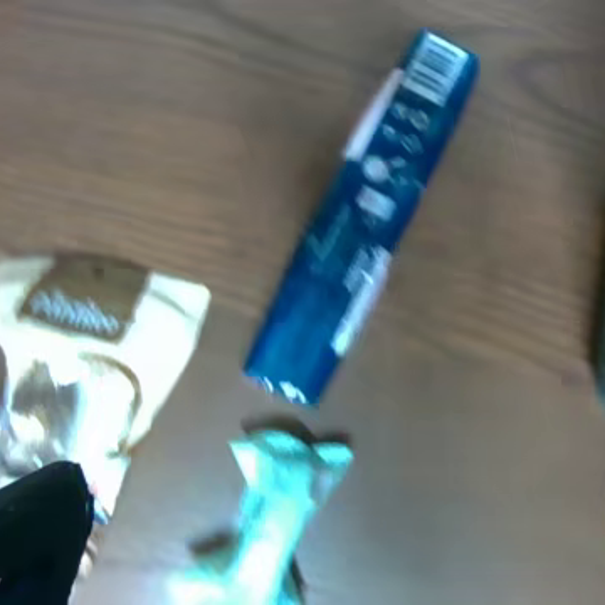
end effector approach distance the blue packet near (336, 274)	9.7 inches
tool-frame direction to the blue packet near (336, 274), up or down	down
